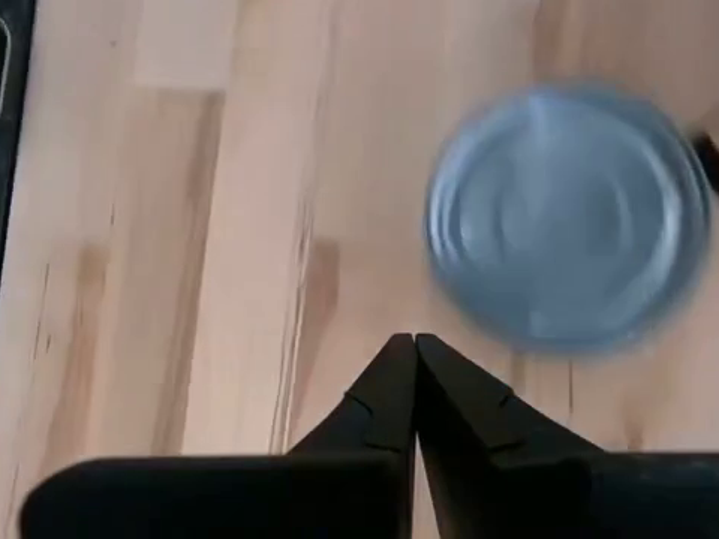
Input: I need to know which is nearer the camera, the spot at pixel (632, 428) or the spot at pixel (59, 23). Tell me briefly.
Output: The spot at pixel (632, 428), by the look of it.
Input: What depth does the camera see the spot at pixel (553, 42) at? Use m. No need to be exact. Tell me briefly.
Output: Approximately 0.18m.
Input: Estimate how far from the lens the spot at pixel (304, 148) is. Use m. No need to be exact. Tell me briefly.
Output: 0.20m or so.
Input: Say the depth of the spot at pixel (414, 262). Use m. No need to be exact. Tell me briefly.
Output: Estimated at 0.19m.
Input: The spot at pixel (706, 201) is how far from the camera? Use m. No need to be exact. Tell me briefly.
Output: Roughly 0.17m from the viewpoint.
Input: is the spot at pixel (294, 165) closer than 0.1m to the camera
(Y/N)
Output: N
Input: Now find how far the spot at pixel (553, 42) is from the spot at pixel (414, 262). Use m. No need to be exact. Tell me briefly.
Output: Roughly 0.10m.
